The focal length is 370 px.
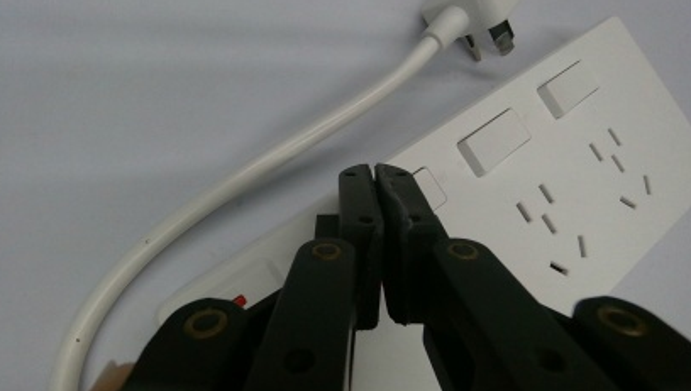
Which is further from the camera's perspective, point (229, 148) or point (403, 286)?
point (229, 148)

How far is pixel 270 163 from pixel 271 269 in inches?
1.65

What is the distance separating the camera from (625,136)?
14.8cm

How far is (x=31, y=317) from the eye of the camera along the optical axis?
4.33 inches

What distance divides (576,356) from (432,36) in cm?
12.0

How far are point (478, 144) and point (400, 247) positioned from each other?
2.63 inches

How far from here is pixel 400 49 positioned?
15.8cm

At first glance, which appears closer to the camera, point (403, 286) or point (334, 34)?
point (403, 286)

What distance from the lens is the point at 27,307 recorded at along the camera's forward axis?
11.0 cm

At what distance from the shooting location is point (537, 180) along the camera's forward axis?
13.3 centimetres

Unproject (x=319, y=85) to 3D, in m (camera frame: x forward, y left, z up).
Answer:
(0.146, 0.010, 0.044)

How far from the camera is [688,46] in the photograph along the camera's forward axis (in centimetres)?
20.1

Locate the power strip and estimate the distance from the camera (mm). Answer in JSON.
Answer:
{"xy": [530, 185], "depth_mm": 132}

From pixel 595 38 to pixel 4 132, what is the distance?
0.22 m

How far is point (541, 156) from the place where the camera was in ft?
0.45

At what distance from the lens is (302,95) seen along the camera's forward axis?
14.3cm

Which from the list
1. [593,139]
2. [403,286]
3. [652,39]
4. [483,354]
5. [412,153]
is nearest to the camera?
[483,354]

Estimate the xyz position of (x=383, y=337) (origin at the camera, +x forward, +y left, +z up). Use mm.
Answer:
(95, -10, -37)
